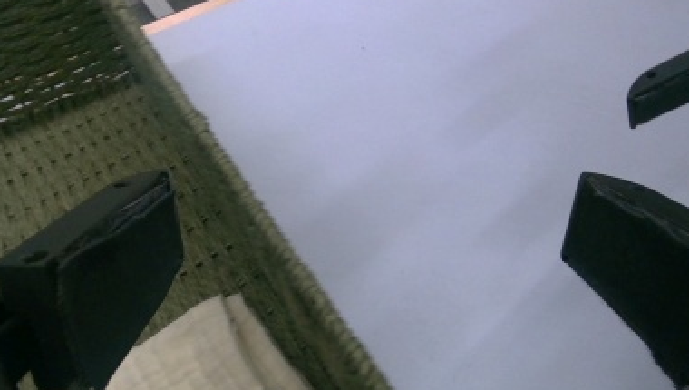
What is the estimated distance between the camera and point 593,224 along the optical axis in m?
0.079

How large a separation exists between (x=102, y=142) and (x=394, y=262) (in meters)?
0.228

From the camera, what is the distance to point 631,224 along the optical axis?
71 mm

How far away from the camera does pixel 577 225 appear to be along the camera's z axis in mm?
84

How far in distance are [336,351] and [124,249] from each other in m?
0.069

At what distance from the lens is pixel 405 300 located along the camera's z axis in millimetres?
238

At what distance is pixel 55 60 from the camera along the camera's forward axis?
284mm

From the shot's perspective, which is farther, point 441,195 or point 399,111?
point 399,111

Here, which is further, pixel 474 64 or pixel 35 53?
pixel 474 64

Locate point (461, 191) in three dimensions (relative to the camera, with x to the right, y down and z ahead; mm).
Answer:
(83, -3, 279)

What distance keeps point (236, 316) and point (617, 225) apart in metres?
0.186

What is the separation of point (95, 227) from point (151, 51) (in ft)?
0.431

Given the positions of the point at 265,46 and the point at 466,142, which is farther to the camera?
the point at 265,46

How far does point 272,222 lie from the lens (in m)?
0.130

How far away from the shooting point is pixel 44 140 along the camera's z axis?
28.9 cm

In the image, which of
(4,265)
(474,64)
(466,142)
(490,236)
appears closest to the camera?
(4,265)

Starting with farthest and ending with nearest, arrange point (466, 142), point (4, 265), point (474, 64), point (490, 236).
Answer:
point (474, 64) > point (466, 142) > point (490, 236) > point (4, 265)

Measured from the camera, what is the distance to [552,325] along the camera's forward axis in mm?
233

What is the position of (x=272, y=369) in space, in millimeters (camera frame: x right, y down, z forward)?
(-35, 86, 194)

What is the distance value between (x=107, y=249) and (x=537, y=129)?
1.036 feet

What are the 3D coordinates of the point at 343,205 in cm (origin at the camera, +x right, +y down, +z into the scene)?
(0.0, 0.7, 27.0)

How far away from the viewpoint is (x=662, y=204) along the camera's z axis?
71mm

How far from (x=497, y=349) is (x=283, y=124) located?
0.699 feet
